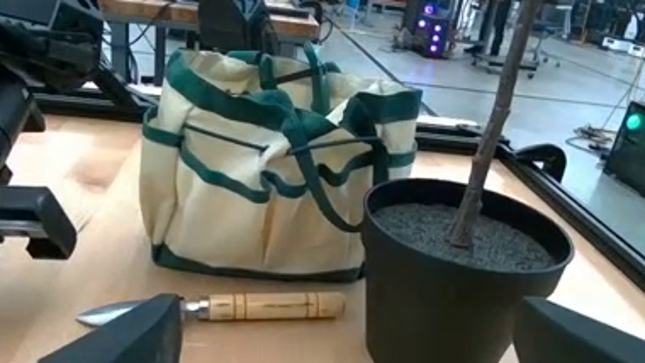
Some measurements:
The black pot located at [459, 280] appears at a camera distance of 27.3 centimetres.
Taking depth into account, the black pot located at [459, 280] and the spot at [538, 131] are 349.9 centimetres apart.
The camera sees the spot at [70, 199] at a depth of 47.3 centimetres.
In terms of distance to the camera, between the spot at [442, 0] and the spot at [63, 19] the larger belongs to the spot at [442, 0].
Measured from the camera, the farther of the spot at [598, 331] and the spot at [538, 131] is the spot at [538, 131].
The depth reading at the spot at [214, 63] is 36.6 centimetres.
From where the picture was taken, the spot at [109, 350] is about 7.5 centimetres away.
